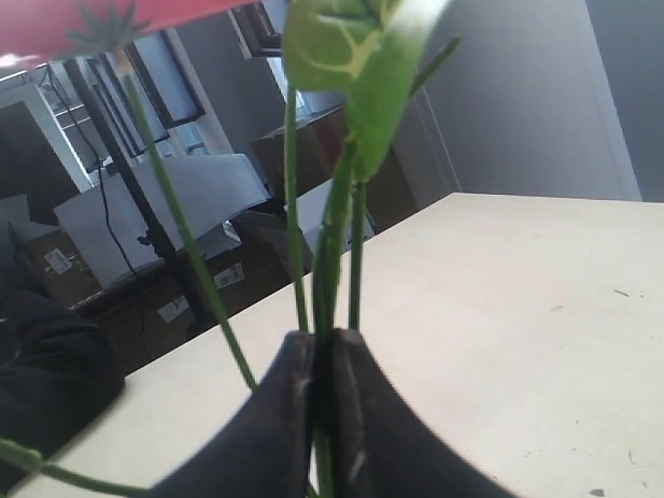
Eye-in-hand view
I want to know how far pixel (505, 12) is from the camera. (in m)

1.069 m

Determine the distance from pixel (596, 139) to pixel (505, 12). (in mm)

316 mm

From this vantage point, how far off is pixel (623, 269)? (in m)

0.462 m

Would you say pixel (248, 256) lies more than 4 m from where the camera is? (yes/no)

no

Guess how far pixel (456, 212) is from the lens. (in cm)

77.5 cm

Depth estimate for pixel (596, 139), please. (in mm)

1007 mm

